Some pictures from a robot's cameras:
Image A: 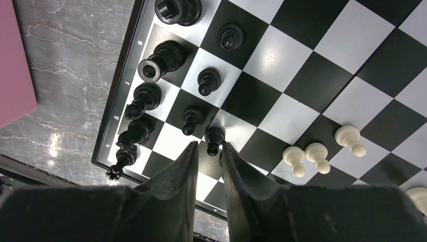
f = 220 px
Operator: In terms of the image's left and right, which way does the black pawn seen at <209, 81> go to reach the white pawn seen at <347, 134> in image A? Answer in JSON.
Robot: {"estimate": "right"}
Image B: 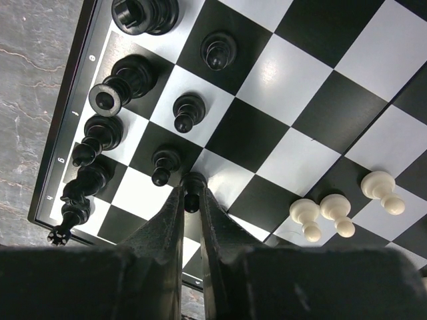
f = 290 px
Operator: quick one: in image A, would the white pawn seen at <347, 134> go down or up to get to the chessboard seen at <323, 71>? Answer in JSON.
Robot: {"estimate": "up"}
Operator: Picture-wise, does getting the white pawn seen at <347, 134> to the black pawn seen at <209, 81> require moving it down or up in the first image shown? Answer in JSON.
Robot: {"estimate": "up"}
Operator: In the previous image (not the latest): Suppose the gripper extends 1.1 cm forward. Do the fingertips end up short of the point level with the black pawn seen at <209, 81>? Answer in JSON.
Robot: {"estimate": true}
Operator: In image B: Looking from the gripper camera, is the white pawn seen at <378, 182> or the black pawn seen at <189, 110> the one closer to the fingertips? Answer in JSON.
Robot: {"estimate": "black pawn"}
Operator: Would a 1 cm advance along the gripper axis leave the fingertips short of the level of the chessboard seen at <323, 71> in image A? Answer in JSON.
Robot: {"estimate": true}
